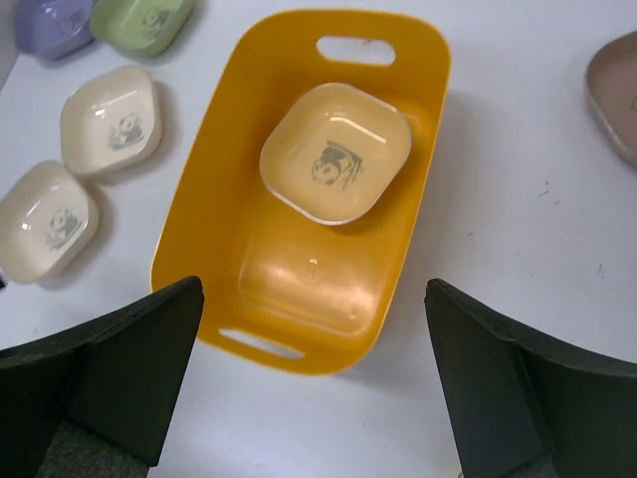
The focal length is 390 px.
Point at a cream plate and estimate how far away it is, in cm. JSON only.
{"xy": [110, 119], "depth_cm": 54.7}
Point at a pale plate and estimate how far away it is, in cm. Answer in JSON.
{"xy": [45, 220], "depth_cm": 53.0}
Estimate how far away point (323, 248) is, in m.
0.420
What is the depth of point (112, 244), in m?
0.491
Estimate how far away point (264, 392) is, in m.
0.400
